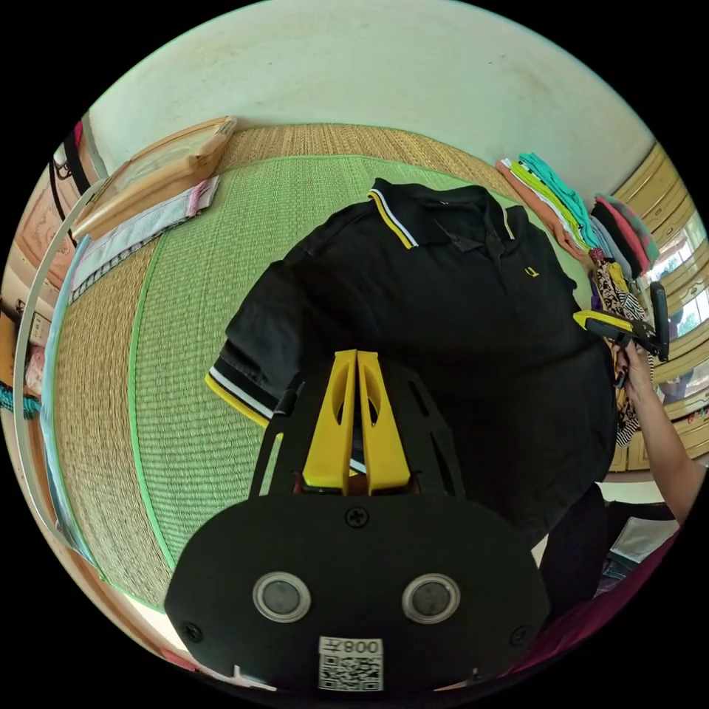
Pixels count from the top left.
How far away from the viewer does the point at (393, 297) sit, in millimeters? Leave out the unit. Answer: 202
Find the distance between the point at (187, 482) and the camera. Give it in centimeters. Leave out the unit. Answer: 13.2
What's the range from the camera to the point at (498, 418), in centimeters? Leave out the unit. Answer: 19.6
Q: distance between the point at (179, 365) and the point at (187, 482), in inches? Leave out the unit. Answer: 4.4
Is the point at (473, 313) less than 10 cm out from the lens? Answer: no
